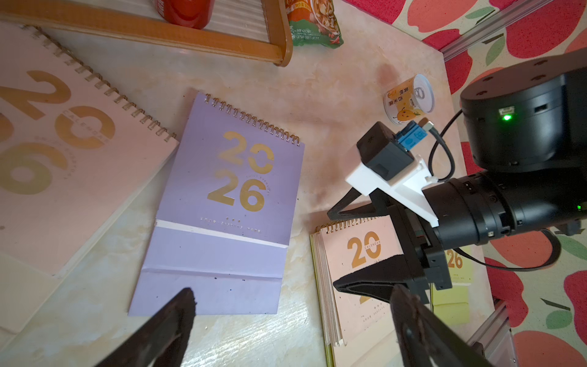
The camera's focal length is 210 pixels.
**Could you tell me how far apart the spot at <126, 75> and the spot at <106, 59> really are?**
0.8 in

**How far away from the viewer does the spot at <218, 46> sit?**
9.3 in

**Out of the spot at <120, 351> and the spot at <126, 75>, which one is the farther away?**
The spot at <126, 75>

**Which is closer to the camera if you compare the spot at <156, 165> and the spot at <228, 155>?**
The spot at <156, 165>

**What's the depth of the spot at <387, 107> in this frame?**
16.8 in

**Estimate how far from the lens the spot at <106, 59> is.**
8.0 in

